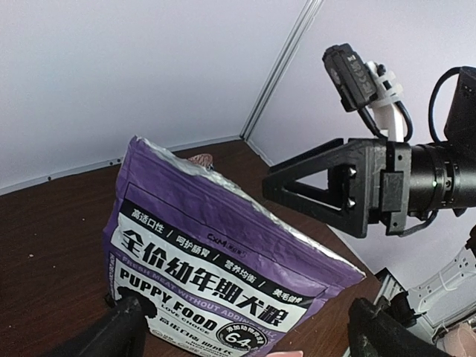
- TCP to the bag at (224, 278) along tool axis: 118 mm
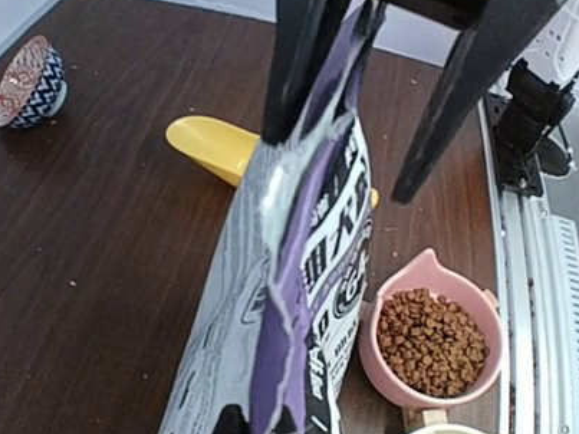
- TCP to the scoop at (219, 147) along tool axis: 392 mm
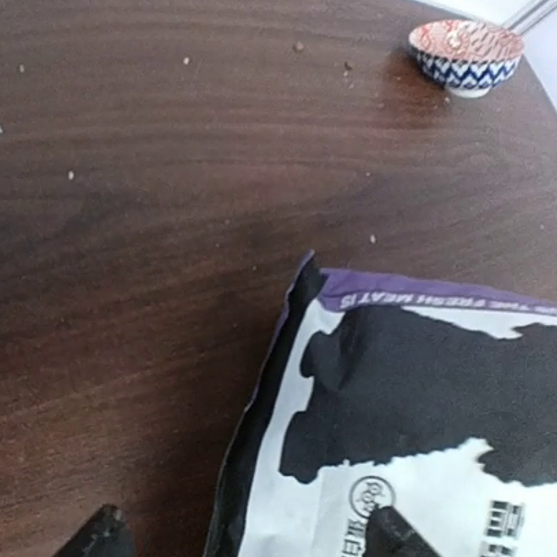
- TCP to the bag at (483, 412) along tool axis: 60 mm
